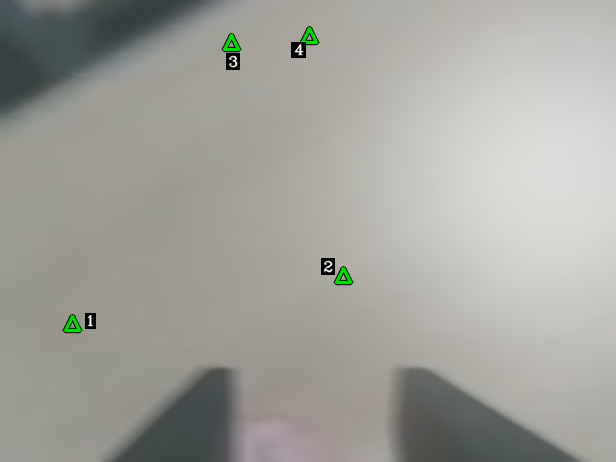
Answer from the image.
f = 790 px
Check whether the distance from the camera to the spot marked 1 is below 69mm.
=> No
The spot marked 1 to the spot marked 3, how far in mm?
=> Around 63mm
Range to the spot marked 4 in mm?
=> Around 156mm
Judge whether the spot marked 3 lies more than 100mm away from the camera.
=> Yes
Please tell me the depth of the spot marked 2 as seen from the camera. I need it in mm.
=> Around 156mm
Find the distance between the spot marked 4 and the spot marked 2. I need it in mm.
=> Around 47mm
